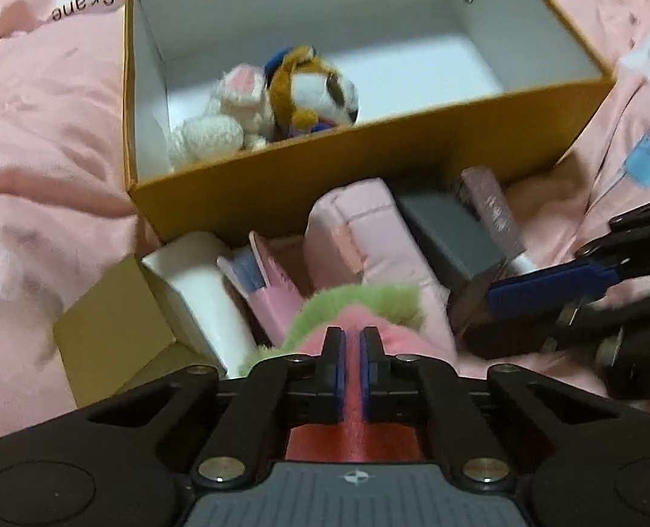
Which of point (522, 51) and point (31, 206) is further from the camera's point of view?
point (522, 51)

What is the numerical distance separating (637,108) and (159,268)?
0.36m

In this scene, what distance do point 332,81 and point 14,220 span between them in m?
0.20

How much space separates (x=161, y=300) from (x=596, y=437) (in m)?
0.16

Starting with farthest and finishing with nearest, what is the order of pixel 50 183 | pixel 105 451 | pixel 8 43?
pixel 8 43 → pixel 50 183 → pixel 105 451

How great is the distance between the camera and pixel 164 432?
0.230ft

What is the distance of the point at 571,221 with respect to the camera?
0.895 ft

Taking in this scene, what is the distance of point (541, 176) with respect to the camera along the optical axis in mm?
294

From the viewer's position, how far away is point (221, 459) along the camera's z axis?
0.07 m

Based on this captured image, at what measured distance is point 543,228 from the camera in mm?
274

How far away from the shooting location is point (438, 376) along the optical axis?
0.308 feet

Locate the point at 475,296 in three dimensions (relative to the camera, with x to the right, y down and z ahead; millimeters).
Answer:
(69, 16, 201)

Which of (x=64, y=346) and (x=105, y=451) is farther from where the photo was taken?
(x=64, y=346)

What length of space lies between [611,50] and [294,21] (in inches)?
12.43

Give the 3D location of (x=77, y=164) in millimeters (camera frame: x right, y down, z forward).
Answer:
(-144, -55, 228)

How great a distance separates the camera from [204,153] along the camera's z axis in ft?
0.81

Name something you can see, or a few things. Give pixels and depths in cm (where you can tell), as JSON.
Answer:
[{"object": "pink strawberry plush", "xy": [353, 311]}, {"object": "grey case", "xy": [449, 229], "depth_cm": 20.8}, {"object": "orange box", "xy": [373, 144], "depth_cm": 21.6}]

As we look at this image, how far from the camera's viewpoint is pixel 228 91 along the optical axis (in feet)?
0.83
